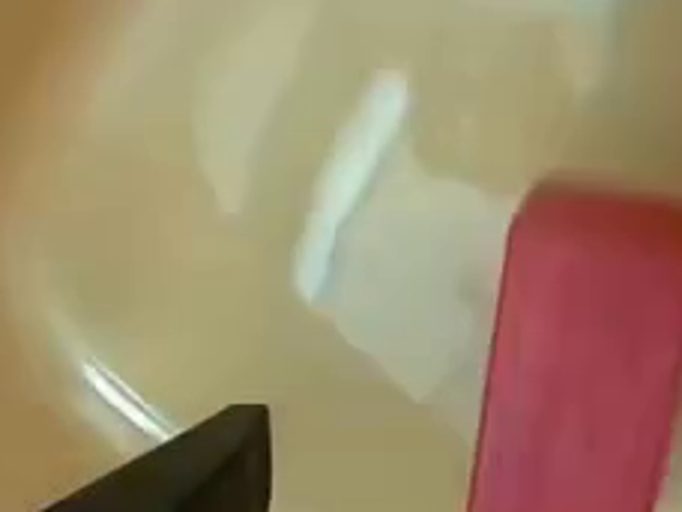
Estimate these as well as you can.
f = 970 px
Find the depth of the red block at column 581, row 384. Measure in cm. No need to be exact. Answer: 15
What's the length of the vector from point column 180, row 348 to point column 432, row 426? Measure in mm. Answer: 55
